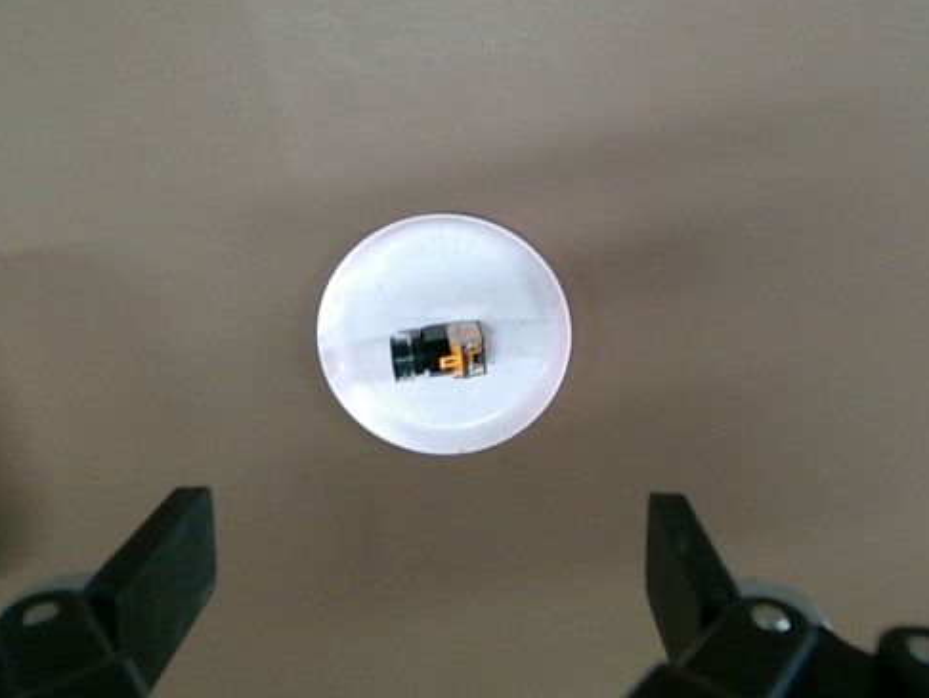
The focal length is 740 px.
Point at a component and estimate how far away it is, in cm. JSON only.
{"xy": [450, 349], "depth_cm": 52.4}
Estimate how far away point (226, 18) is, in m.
0.507
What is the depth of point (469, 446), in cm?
56.0
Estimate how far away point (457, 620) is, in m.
0.611
